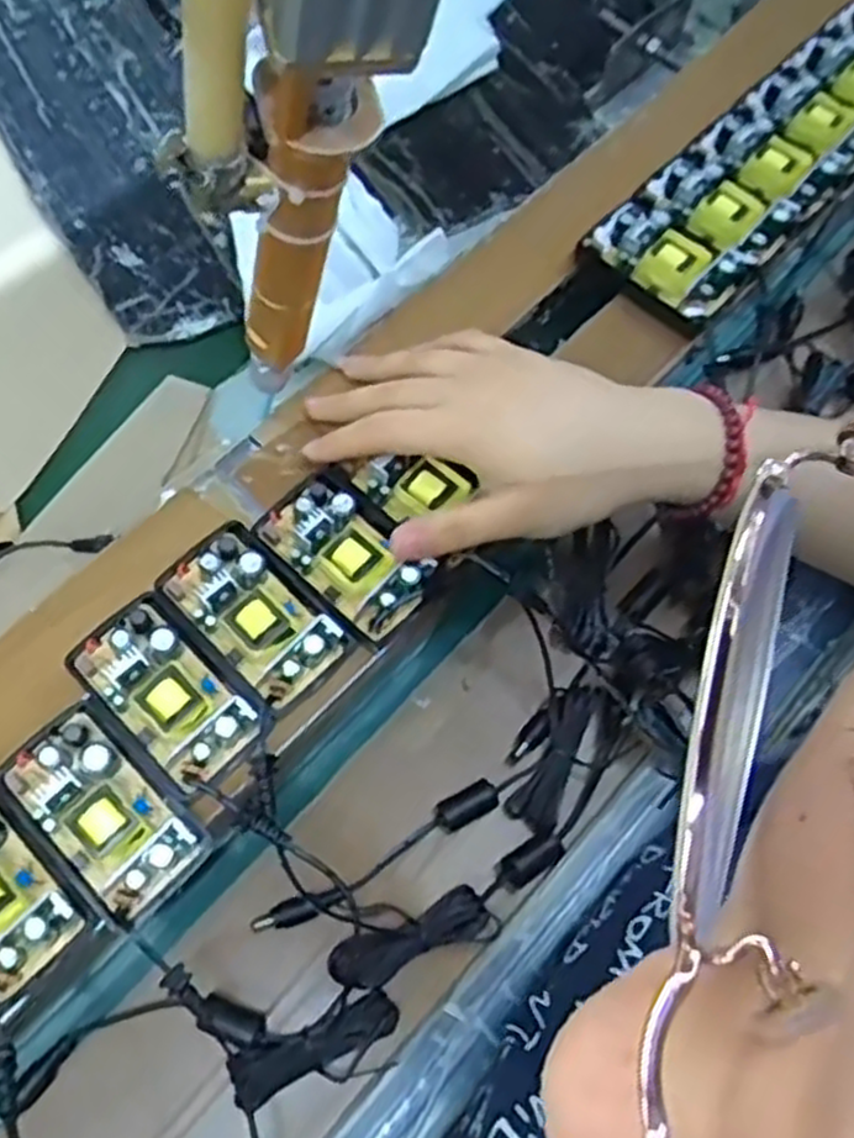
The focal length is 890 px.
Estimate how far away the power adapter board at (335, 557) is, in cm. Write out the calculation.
Endpoints: (290, 494), (411, 613)
True size ≈ 7.5 cm
Apparent size = √((411 - 290)² + (613 - 494)²) = 170 px
Depth = focal length × true size / apparent size = 890 × 7.5 / 170 = 39.3 cm
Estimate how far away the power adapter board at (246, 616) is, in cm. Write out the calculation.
Endpoints: (192, 549), (318, 680)
True size ≈ 7.7 cm
Apparent size = √((318 - 192)² + (680 - 549)²) = 182 px
Depth = focal length × true size / apparent size = 890 × 7.7 / 182 = 37.7 cm
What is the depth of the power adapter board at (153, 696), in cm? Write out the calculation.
Endpoints: (101, 625), (234, 769)
True size ≈ 8.0 cm
Apparent size = √((234 - 101)² + (769 - 625)²) = 196 px
Depth = focal length × true size / apparent size = 890 × 8.0 / 196 = 36.3 cm
